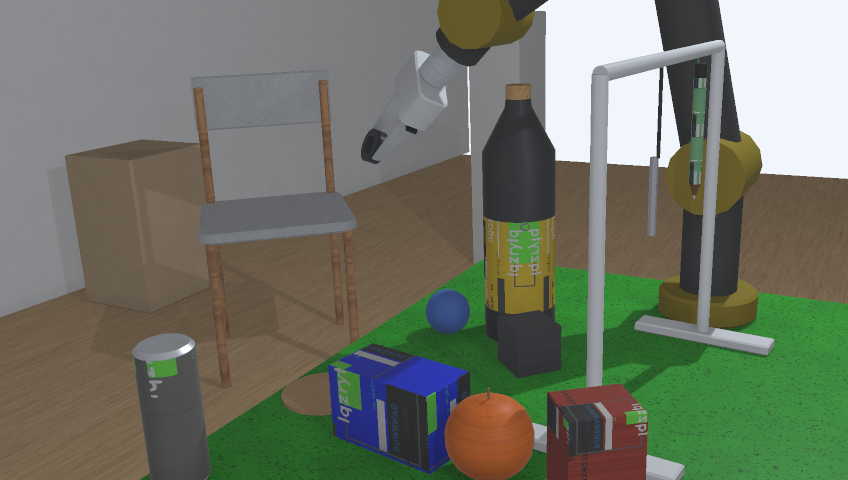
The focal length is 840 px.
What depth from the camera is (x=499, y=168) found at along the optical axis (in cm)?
97.9

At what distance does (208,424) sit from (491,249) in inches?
56.78

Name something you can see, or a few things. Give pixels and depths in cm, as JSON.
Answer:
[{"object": "ball", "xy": [447, 311], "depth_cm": 104.3}]

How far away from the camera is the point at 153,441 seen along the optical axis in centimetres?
73.3

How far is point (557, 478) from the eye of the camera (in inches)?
19.65

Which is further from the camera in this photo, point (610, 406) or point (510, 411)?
point (510, 411)

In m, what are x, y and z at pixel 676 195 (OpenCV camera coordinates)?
(0.312, -0.055, 1.039)

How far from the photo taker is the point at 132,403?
92.52 inches

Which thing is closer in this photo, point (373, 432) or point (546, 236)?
point (373, 432)

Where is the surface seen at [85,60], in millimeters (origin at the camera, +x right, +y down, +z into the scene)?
(-1299, -689, 3228)

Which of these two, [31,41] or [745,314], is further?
[31,41]

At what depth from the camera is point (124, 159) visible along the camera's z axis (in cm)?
289.8

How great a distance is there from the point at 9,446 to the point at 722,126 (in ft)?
6.331

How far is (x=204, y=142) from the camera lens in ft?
8.503

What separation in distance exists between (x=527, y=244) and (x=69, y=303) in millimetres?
2629

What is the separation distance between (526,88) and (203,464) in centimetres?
54.0

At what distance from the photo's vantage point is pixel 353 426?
811mm

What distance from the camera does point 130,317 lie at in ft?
9.850
